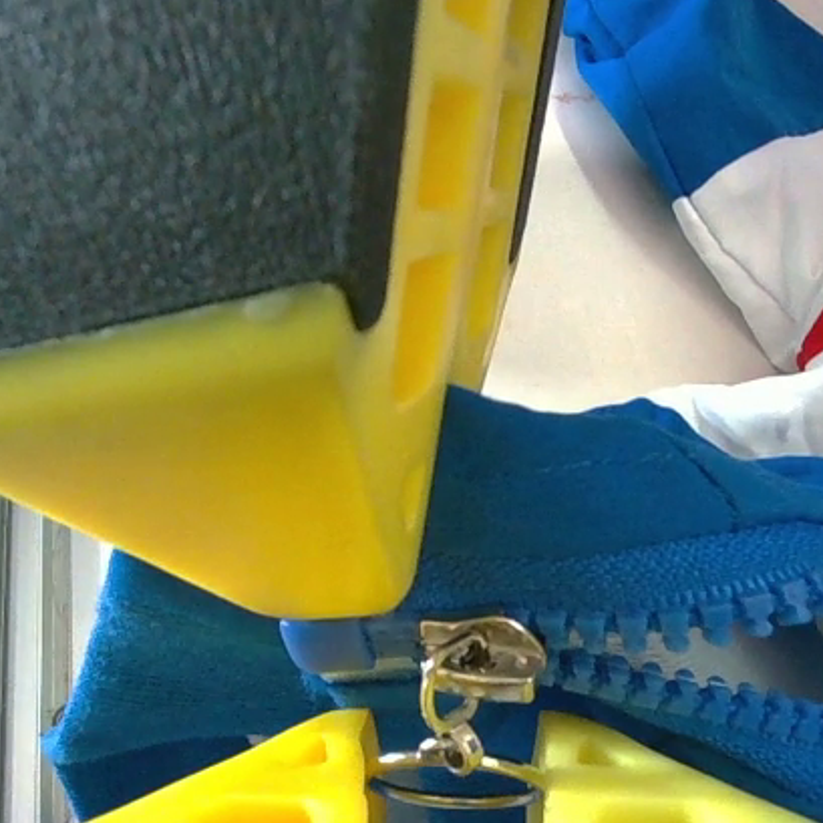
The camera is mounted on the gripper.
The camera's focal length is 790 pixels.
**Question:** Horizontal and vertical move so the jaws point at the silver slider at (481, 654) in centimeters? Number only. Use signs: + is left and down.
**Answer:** -0.2, -1.9

